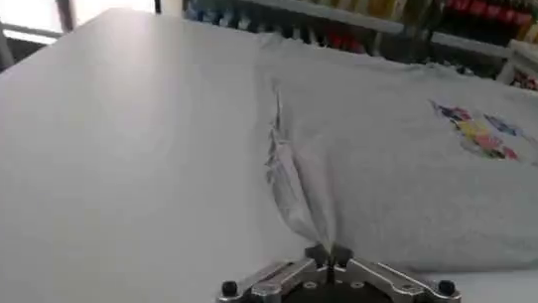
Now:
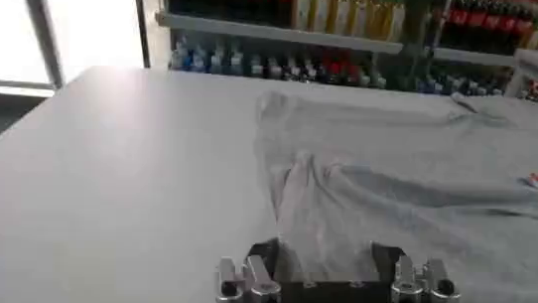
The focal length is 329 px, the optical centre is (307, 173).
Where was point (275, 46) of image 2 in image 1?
[282, 15]
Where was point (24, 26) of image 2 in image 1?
out of view
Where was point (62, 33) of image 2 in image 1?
out of view
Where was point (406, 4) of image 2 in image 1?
out of view
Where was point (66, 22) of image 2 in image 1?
out of view
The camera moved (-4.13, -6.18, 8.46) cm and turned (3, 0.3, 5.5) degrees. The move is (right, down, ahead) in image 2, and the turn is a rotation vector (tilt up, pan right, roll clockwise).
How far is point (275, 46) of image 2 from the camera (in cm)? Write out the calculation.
In image 1: (282, 15)
Lens distortion: small
Without the rotation = (282, 15) rotated by (-3, -0.3, -5.5) degrees = (267, 39)
Disparity in x = 267 - 275 = -8 px, too small to triangulate
Depth: about 121.8 cm
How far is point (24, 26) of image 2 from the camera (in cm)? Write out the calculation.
In image 1: out of view, so can't triangulate
Depth: about 159.4 cm
